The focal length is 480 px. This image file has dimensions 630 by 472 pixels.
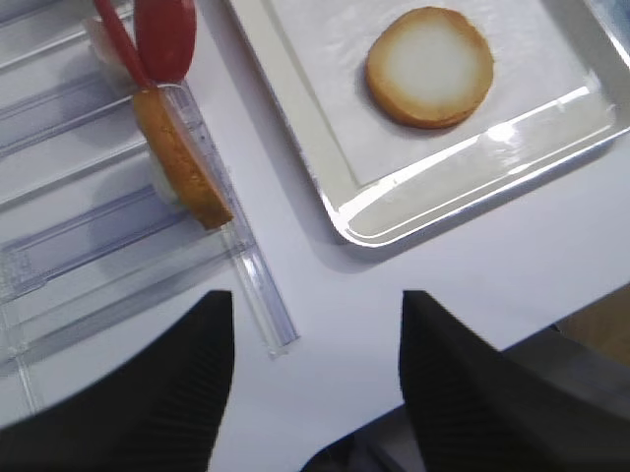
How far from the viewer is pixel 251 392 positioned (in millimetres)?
328

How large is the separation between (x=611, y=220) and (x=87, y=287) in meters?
0.383

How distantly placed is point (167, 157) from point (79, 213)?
0.448 feet

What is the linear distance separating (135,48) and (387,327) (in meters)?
0.264

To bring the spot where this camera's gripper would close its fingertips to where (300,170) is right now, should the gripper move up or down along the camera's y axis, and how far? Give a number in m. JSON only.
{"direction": "up", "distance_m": 0.061}

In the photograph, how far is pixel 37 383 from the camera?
327 millimetres

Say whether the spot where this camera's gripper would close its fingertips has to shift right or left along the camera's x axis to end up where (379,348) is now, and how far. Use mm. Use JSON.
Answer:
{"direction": "right", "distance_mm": 43}

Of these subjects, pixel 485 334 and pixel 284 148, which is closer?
pixel 485 334

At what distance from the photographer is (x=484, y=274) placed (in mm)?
349

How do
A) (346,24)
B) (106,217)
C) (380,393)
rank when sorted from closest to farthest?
(380,393)
(106,217)
(346,24)

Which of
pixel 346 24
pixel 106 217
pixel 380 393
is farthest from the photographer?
pixel 346 24

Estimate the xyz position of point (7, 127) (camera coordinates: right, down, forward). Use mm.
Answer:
(-236, -66, 372)

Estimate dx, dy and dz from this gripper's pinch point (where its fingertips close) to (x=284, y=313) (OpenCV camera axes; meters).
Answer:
(-0.023, 0.042, 0.219)

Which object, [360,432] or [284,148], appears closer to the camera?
[360,432]

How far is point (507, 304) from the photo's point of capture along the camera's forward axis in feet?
1.129

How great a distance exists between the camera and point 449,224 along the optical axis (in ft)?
1.173

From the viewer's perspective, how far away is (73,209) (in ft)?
1.172

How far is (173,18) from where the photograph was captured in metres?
0.324

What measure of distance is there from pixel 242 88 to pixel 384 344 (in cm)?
22.2

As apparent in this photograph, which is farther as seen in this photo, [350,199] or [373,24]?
[373,24]

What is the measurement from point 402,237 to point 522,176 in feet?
0.343

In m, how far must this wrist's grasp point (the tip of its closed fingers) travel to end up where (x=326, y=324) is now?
0.224

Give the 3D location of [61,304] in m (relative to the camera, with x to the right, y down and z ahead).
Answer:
(-0.178, 0.064, 0.341)

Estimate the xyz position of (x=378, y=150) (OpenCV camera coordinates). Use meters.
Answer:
(0.048, -0.048, 0.368)

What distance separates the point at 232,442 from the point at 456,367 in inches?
11.01

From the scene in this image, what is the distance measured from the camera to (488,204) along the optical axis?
361mm

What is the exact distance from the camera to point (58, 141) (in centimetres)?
37.0
